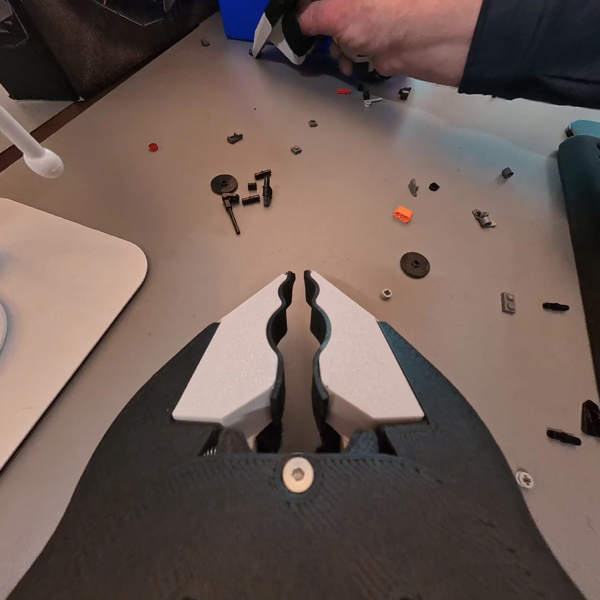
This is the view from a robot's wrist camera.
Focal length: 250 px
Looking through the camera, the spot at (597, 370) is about 0.174 m away.
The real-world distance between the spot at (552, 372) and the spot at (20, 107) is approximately 0.537 m.
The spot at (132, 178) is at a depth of 0.229 m.
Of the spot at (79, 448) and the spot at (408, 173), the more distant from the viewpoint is the spot at (408, 173).
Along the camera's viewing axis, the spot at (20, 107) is 0.262 m out.
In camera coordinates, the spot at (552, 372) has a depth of 0.174 m.
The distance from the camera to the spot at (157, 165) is 0.238 m.
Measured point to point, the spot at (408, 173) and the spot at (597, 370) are 0.218 m apart.
